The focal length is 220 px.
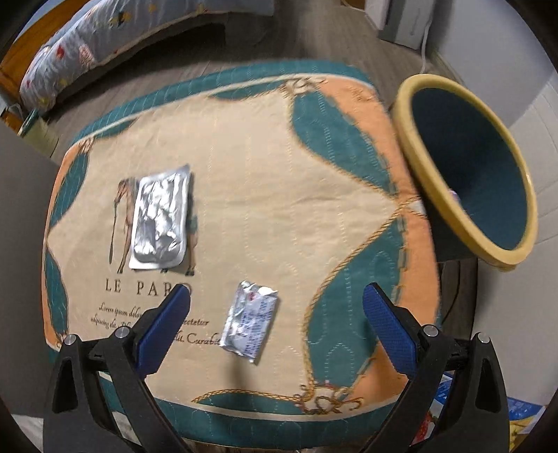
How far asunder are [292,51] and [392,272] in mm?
820

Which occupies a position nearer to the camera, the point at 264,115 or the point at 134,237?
the point at 134,237

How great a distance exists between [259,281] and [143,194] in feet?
0.475

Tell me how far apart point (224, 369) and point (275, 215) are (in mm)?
133

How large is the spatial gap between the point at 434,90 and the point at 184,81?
34.2cm

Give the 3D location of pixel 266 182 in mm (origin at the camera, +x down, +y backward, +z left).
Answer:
(-38, -183, 10)

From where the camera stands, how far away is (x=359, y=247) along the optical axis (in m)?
0.155

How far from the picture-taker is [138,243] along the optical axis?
0.171 m

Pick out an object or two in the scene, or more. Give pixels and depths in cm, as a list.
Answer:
- silver foil pack (161, 218): 17.1 cm
- smaller crumpled wrapper (252, 323): 14.1 cm
- quilted cover (244, 181): 18.6 cm

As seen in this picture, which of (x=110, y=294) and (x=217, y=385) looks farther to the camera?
(x=110, y=294)

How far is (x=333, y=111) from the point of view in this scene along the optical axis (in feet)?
0.632

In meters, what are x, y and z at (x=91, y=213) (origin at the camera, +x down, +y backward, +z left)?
(-0.017, -0.194, 0.236)

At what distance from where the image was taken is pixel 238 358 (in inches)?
5.56

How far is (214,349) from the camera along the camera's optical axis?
0.145 meters

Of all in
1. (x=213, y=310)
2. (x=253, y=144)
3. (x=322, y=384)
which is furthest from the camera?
(x=253, y=144)

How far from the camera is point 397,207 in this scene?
16.0 cm

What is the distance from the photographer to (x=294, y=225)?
16.9 centimetres

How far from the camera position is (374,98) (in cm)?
19.7
